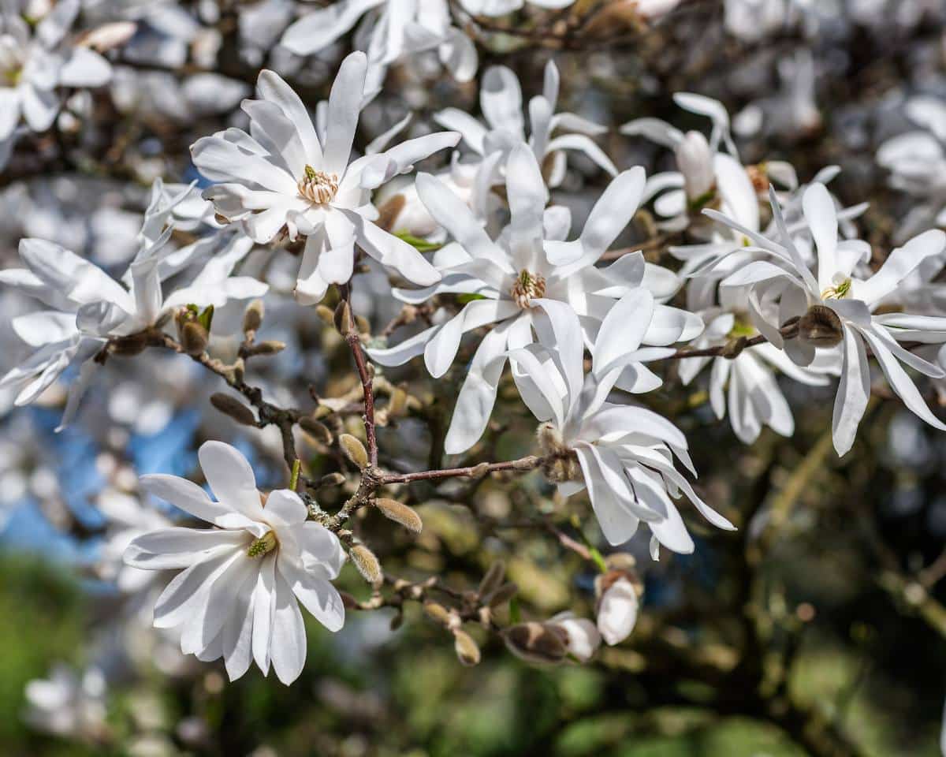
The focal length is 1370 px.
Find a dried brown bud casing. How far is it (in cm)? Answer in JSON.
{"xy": [535, 643], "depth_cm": 45.0}
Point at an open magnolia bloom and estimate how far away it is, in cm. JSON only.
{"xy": [530, 281], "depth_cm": 42.3}
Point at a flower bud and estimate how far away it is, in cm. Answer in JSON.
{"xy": [616, 610], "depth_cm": 45.6}
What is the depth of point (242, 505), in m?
0.390
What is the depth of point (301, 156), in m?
0.416
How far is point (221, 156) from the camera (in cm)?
39.7
